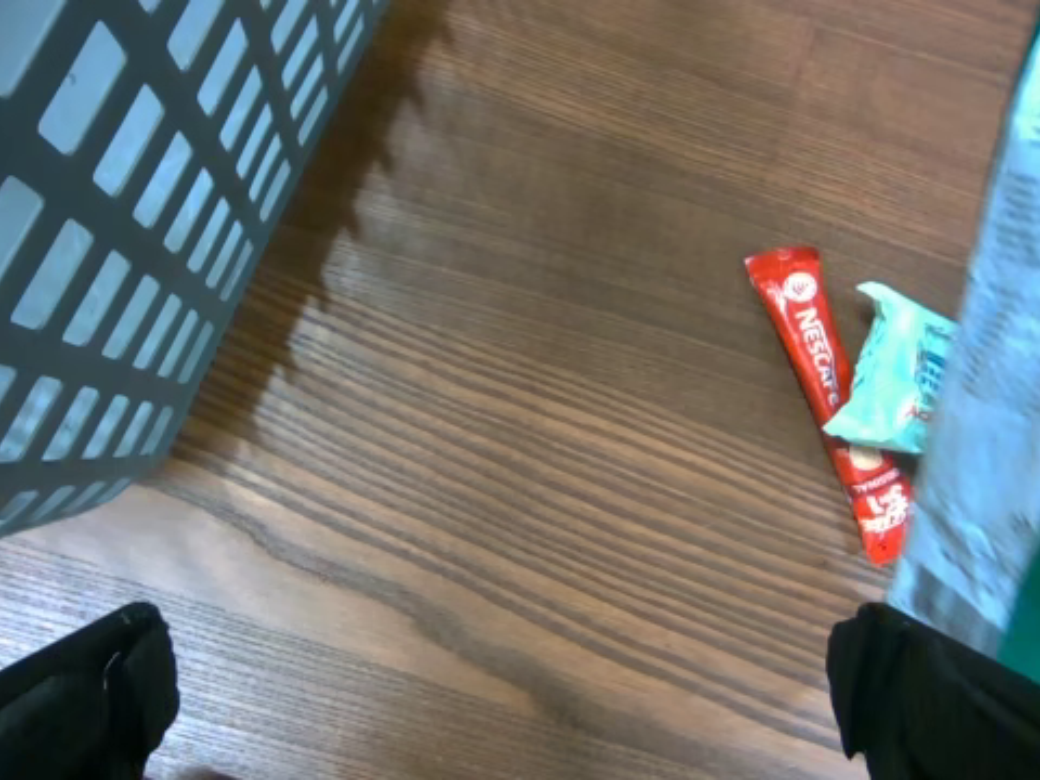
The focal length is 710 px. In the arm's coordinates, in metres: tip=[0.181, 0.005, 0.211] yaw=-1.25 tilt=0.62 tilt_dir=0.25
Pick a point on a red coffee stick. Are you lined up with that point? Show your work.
Red coffee stick: pixel (783, 269)
Going straight down, the gripper lands at: (485, 545)
Gap right in the image ≈ 0.139 m
Gap up in the image ≈ 0.129 m
Image right, in the arm's axes = (cos(yaw), sin(yaw)) = (cos(-1.25), sin(-1.25)) = (0.315, -0.949)
Image up, in the arm's axes = (-sin(yaw), cos(yaw)) = (0.949, 0.315)
Move = gap right · image right + gap up · image up = 0.139 · (0.315, -0.949) + 0.129 · (0.949, 0.315) = (0.166, -0.091) m
Target = tip + move = (0.181, 0.005) + (0.166, -0.091) = (0.347, -0.086) m
Distance to move = √(0.166² + (-0.091)²) = 0.189 m
Lined up (within 0.02 m)? 0.189 ≥ 0.02, so no
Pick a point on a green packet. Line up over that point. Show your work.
Green packet: pixel (880, 421)
Going straight down, the gripper lands at: (485, 545)
Gap right in the image ≈ 0.172 m
Gap up in the image ≈ 0.056 m
Image right, in the arm's axes = (cos(yaw), sin(yaw)) = (cos(-1.25), sin(-1.25)) = (0.315, -0.949)
Image up, in the arm's axes = (-sin(yaw), cos(yaw)) = (0.949, 0.315)
Move = gap right · image right + gap up · image up = 0.172 · (0.315, -0.949) + 0.056 · (0.949, 0.315) = (0.107, -0.146) m
Target = tip + move = (0.181, 0.005) + (0.107, -0.146) = (0.288, -0.141) m
Distance to move = √(0.107² + (-0.146)²) = 0.181 m
Lined up before the move (within 0.02 m)? 0.181 ≥ 0.02, so no
